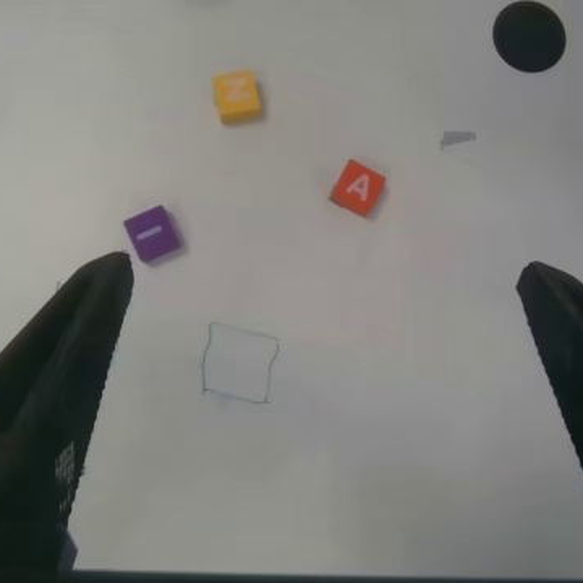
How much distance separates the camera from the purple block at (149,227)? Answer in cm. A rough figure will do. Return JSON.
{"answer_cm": 36}
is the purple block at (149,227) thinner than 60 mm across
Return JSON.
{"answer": true}
